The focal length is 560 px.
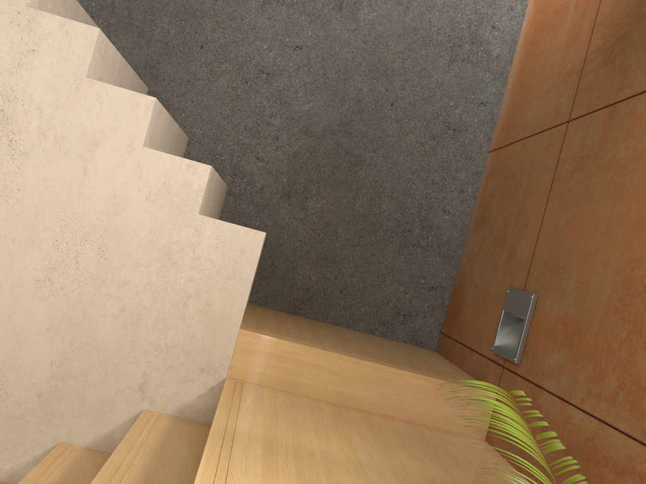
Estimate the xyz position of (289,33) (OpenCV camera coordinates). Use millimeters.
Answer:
(-171, -1057, 2827)

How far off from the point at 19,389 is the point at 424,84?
227cm

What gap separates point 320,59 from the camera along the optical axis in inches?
112

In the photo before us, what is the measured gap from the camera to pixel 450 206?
2.91 meters

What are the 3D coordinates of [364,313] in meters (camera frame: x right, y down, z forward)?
(0.22, 0.37, 2.87)

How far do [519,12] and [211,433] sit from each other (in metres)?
2.63

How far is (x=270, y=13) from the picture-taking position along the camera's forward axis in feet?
9.24

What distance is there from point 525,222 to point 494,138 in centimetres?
76

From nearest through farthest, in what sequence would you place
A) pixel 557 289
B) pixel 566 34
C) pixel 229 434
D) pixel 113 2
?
pixel 229 434 → pixel 557 289 → pixel 566 34 → pixel 113 2

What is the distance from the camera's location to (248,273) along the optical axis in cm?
202

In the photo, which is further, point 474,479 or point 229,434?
point 474,479

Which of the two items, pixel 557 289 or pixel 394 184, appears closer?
pixel 557 289

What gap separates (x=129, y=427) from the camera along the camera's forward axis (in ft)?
6.52

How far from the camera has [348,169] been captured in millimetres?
2862

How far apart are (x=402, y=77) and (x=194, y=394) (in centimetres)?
186

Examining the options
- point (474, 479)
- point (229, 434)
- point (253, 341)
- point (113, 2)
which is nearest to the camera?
point (229, 434)

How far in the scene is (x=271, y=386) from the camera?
2032 millimetres

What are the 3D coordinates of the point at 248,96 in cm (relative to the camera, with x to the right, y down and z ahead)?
(-37, -73, 281)

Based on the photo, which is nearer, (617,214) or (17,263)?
(617,214)

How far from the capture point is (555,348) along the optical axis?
1.81 meters

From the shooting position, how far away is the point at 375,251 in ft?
9.44

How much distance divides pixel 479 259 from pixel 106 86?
1.77 m

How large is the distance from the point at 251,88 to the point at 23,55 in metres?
1.11
